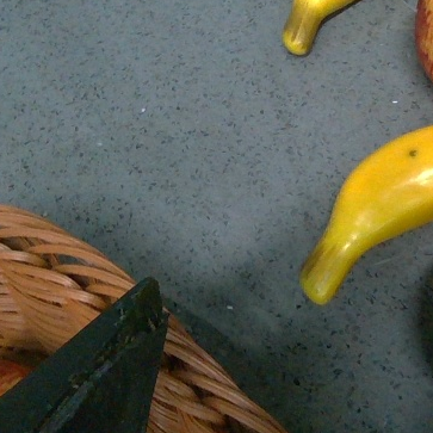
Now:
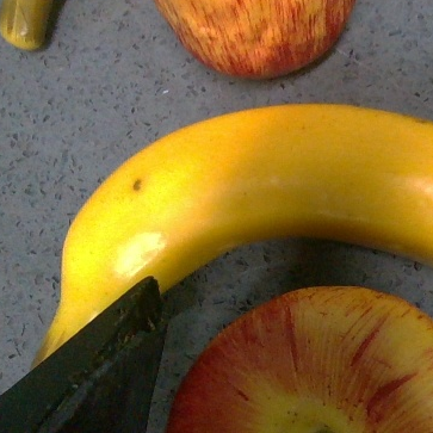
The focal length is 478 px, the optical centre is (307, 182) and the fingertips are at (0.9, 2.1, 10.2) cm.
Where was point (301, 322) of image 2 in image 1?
out of view
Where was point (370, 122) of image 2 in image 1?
out of view
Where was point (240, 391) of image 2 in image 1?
out of view
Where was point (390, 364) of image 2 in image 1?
out of view
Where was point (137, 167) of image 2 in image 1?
[411, 143]
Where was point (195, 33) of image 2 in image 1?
out of view
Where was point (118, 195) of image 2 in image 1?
[398, 157]
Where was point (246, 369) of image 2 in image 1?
out of view
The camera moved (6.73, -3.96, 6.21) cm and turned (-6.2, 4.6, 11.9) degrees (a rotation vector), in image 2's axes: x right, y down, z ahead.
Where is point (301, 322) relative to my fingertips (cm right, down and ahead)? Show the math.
Same point in image 1: out of view, so can't triangulate
Depth by eye: about 9.3 cm
Right of the camera = (x - centre x) * depth / focal length = (301 - 307) * 9.3 / 478 = -0.1 cm
Down from the camera = (y - centre y) * depth / focal length = (322 - 182) * 9.3 / 478 = 2.7 cm
Offset = (right, down, depth) - fingertips = (-0.1, 2.7, 9.3) - (0.9, 2.1, 10.2) = (-1.0, 0.6, -0.9) cm
Between the fingers? yes
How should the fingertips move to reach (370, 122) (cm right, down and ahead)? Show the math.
Same point in image 1: out of view, so can't triangulate
Depth by eye: about 12.8 cm
Right of the camera = (x - centre x) * depth / focal length = (370 - 307) * 12.8 / 478 = 1.7 cm
Down from the camera = (y - centre y) * depth / focal length = (122 - 182) * 12.8 / 478 = -1.6 cm
Offset = (right, down, depth) - fingertips = (1.7, -1.6, 12.8) - (0.9, 2.1, 10.2) = (0.8, -3.7, 2.6) cm
Between the fingers? no
